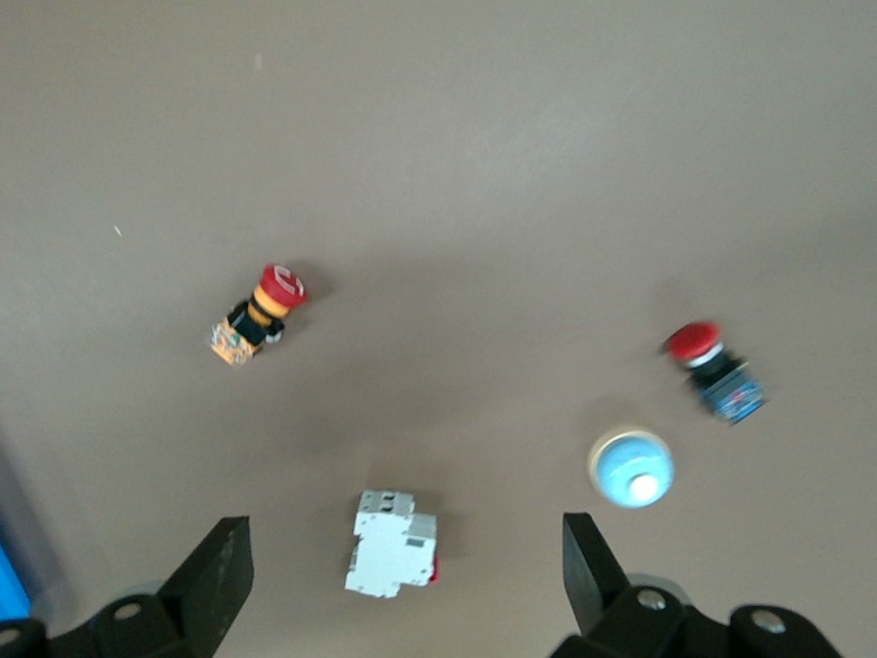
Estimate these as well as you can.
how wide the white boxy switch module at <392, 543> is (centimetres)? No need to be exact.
about 6 centimetres
